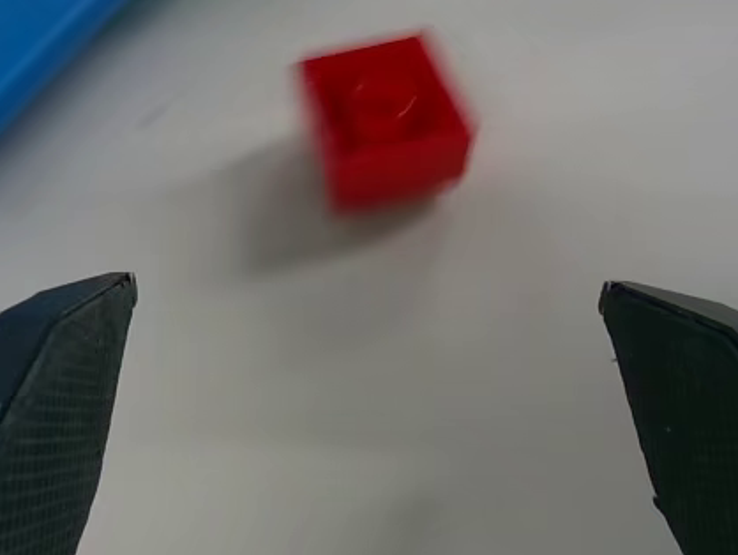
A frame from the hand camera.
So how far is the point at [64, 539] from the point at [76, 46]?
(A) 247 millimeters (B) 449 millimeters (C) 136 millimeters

(C)

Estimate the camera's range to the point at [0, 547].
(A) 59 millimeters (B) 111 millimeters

(A)

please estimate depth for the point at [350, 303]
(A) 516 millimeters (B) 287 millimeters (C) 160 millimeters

(C)

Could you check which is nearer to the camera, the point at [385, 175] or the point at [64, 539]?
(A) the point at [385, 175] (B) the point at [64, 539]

(B)

